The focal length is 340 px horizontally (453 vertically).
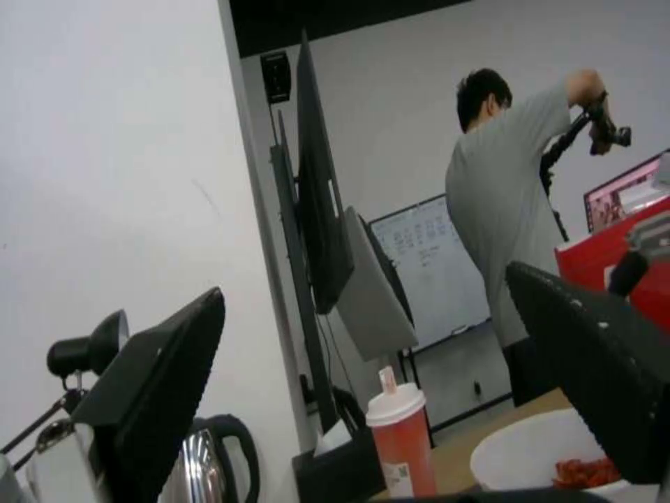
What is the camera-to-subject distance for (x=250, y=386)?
0.883 m

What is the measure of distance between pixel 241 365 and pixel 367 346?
1398 mm

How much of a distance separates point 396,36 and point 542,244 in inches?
119.51

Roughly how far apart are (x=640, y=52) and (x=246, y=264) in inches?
203.32

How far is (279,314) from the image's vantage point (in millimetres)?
1009

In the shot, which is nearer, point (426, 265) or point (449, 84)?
point (426, 265)

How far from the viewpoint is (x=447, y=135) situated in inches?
141.68

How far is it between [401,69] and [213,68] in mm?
3079

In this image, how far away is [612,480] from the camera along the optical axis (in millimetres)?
456

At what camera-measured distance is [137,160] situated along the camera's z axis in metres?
0.947

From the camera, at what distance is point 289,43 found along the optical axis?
3.582 metres

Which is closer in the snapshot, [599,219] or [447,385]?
[599,219]

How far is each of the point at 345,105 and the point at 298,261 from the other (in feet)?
9.099

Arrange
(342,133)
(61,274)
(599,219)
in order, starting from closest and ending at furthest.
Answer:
(61,274), (599,219), (342,133)

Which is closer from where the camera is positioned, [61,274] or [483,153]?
[61,274]

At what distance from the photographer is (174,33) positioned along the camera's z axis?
1009 millimetres

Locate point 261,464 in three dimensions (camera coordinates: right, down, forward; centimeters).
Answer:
(-18.7, 39.8, 85.9)

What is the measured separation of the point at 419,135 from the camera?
3.576m

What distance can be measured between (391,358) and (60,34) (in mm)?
2850

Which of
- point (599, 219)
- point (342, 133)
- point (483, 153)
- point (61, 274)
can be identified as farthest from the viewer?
point (342, 133)

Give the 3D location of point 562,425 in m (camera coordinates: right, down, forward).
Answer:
(0.358, 0.201, 0.533)

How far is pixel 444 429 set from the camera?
328.3 centimetres

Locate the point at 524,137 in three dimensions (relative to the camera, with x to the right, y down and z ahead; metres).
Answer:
(0.723, -0.337, 1.294)
